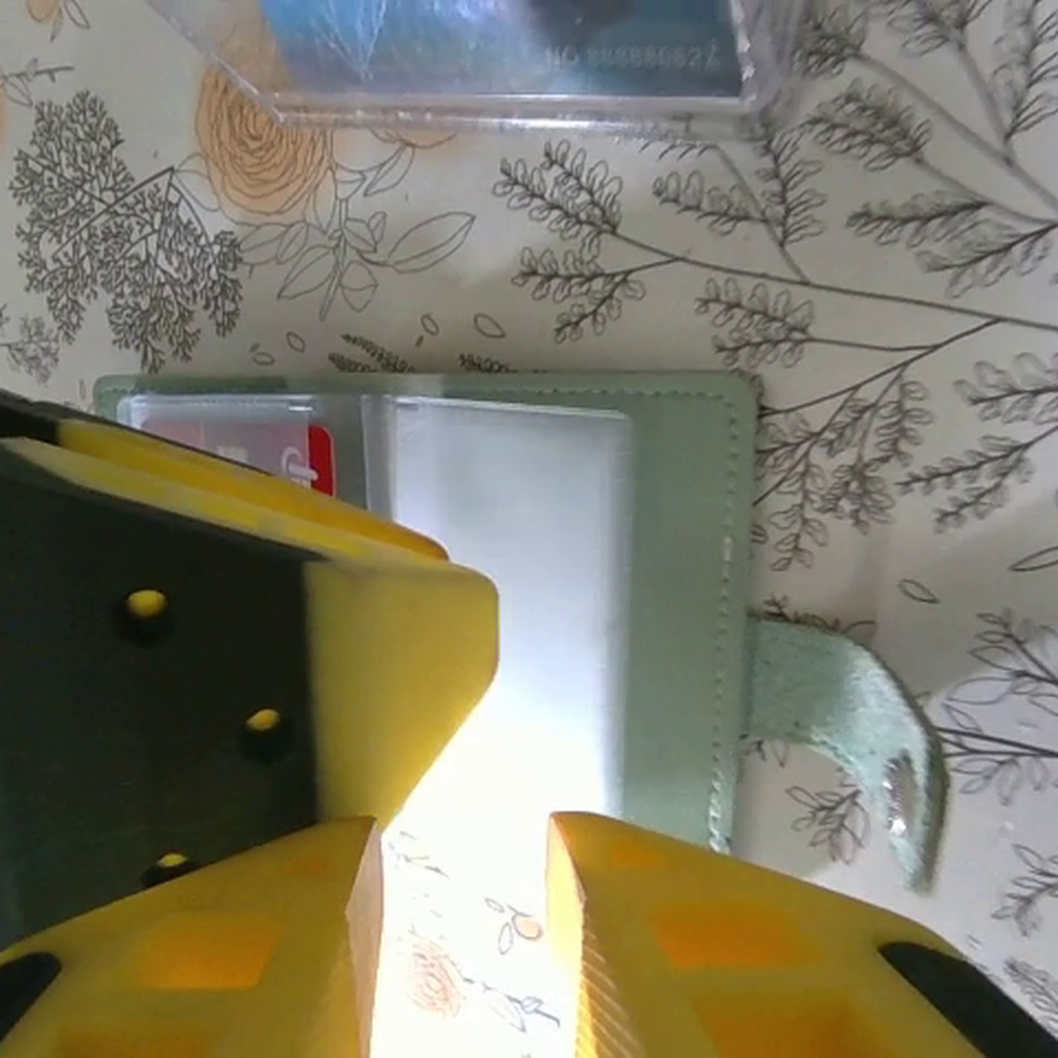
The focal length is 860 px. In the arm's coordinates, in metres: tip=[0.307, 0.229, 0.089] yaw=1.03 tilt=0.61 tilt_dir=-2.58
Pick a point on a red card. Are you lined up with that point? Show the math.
Red card: pixel (296, 457)
Where the gripper would land if it went straight down: (665, 669)
Gap right in the image ≈ -0.076 m
Gap up in the image ≈ 0.035 m
Image right, in the arm's axes = (cos(yaw), sin(yaw)) = (cos(1.03), sin(1.03)) = (0.515, 0.857)
Image up, in the arm's axes = (-sin(yaw), cos(yaw)) = (-0.857, 0.515)
Move = gap right × image right + gap up × image up = -0.076 × (0.515, 0.857) + 0.035 × (-0.857, 0.515) = (-0.069, -0.047) m
Goal = tip + move = (0.307, 0.229) + (-0.069, -0.047) = (0.238, 0.182) m
Length of the move = √((-0.069)² + (-0.047)²) = 0.083 m
Lined up (within 0.02 m)? 0.083 ≥ 0.02, so no
